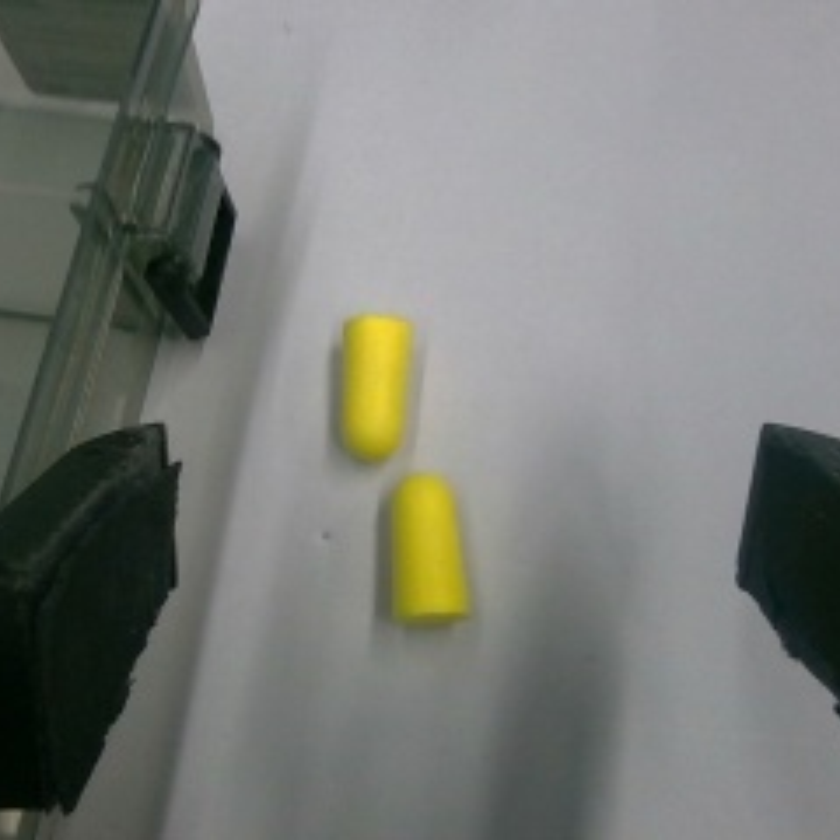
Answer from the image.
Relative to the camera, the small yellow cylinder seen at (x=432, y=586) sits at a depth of 119 mm.
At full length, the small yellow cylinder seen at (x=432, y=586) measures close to 24 mm.
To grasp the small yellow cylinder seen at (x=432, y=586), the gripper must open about 11 mm.
